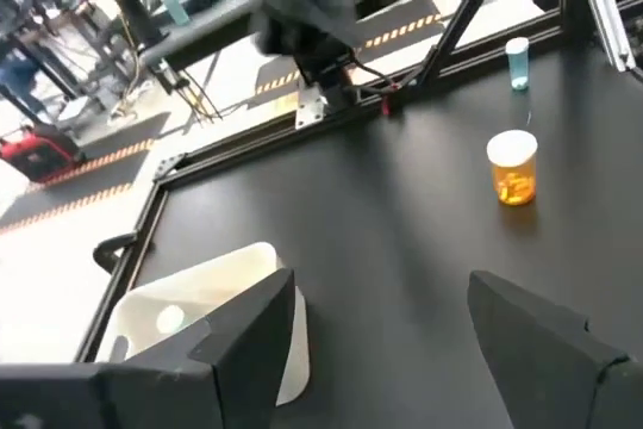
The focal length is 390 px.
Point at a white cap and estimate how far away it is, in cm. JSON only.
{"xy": [510, 149], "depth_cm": 37.4}
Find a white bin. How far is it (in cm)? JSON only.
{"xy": [158, 309], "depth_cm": 43.1}
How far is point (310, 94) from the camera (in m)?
0.691
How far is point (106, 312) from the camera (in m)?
0.531
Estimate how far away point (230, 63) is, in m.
3.232
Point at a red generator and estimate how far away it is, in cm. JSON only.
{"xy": [44, 154], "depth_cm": 302.4}
